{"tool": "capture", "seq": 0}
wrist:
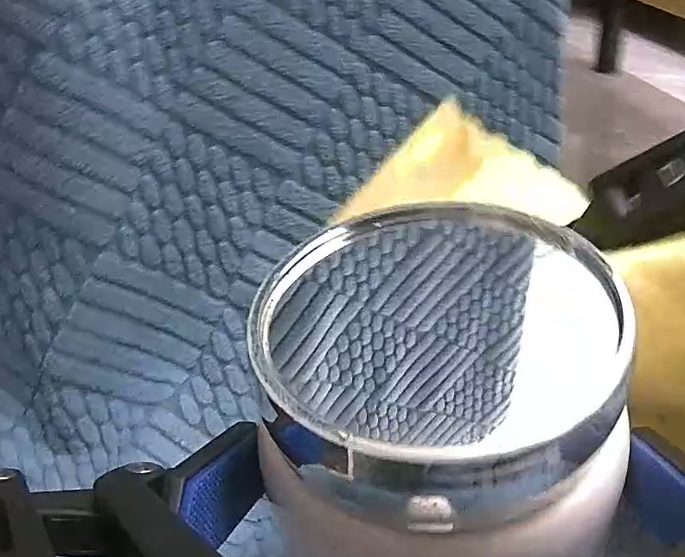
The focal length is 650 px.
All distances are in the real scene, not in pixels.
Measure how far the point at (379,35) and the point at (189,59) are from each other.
The distance separating the point at (379,35) and the point at (189,59) is roughly 8.2 centimetres.
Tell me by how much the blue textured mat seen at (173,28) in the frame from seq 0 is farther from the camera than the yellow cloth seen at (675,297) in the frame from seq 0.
The range offset of the blue textured mat seen at (173,28) in the frame from seq 0 beyond the yellow cloth seen at (675,297) in the frame from seq 0 is 9.4 centimetres.
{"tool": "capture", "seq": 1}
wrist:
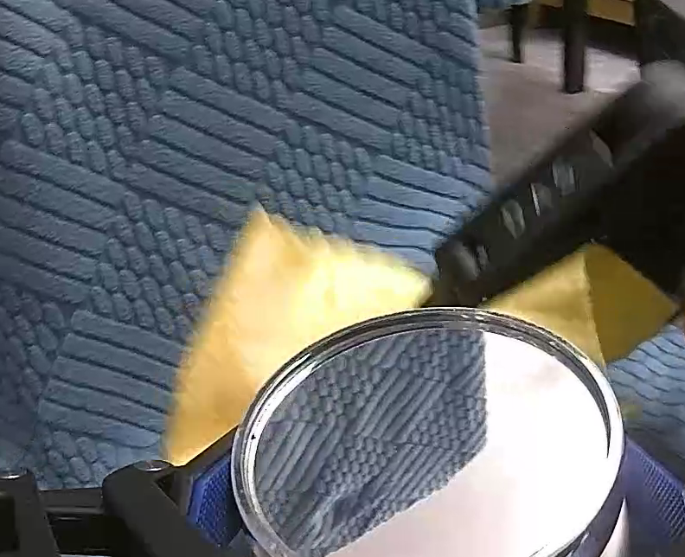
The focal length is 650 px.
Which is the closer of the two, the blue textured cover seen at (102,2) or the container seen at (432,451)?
In the comparison between the blue textured cover seen at (102,2) and the container seen at (432,451), the closer to the camera is the container.
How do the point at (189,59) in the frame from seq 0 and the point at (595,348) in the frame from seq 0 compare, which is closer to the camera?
The nearer to the camera, of the point at (189,59) in the frame from seq 0 and the point at (595,348) in the frame from seq 0, is the point at (595,348) in the frame from seq 0.
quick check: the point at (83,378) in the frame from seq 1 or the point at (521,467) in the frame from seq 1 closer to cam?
Of the point at (521,467) in the frame from seq 1 and the point at (83,378) in the frame from seq 1, the one nearer the lens is the point at (521,467) in the frame from seq 1.
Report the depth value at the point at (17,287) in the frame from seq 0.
The estimated depth of the point at (17,287) in the frame from seq 0 from the camera is 23.8 centimetres.
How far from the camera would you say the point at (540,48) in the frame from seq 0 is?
The point at (540,48) in the frame from seq 0 sits 29.7 centimetres from the camera.
